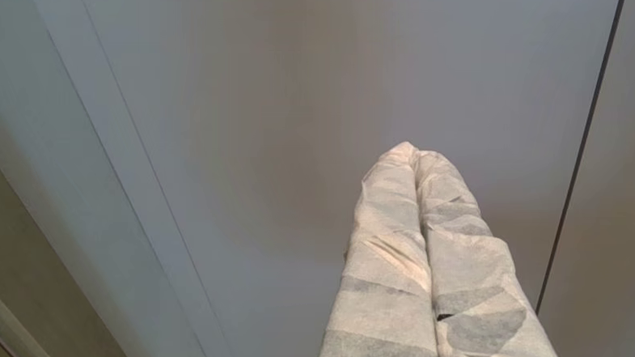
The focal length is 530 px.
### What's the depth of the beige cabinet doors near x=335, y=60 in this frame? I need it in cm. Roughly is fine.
45 cm

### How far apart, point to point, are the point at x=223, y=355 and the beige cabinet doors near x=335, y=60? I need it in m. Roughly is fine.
0.53 m

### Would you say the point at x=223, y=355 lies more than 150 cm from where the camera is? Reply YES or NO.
NO

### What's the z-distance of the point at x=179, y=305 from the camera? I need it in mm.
723 mm

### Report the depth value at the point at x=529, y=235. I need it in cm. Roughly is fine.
53 cm

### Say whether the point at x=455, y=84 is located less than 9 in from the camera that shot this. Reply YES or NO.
NO

